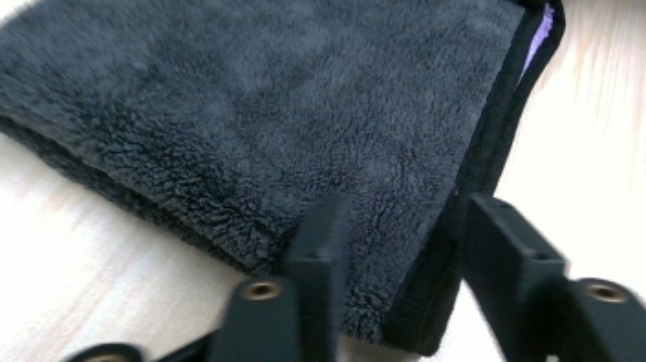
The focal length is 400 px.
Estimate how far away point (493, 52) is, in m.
0.170
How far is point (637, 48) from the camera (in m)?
0.229
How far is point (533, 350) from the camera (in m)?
0.074
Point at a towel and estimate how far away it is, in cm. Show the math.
Location: (226, 99)
Edge pixels: (35, 3), (493, 184)
Size in pixels = √((493 - 35)² + (184 - 3)²) = 492 px
Actual size ≈ 15.7 cm
Distance from the camera = focal length · actual size / size in pixels = 400 · 15.7 / 492 = 12.8 cm
